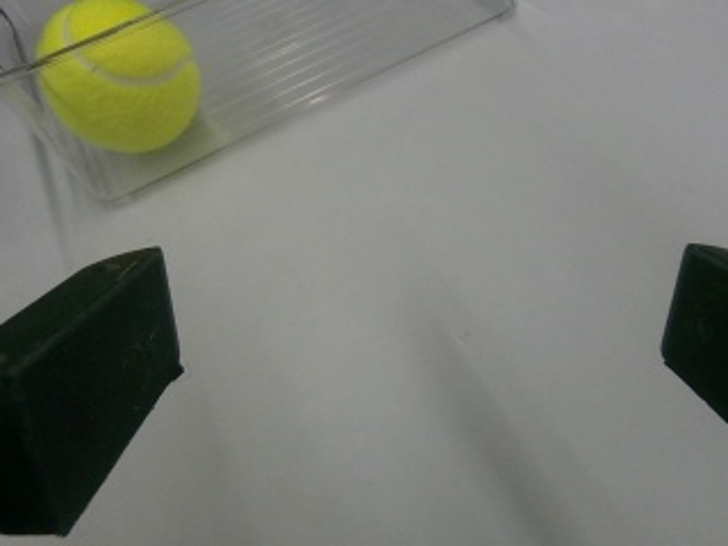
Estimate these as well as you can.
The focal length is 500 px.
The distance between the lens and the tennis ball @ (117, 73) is 210 millimeters.
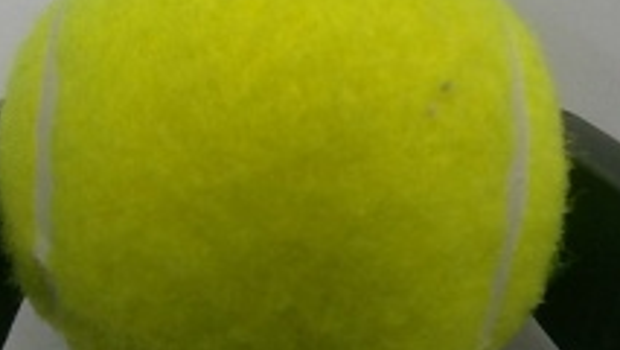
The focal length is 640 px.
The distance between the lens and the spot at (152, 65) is 60 millimeters.
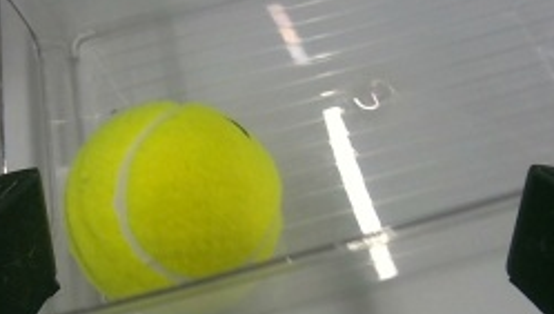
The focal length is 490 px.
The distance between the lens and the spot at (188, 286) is 130 millimeters.
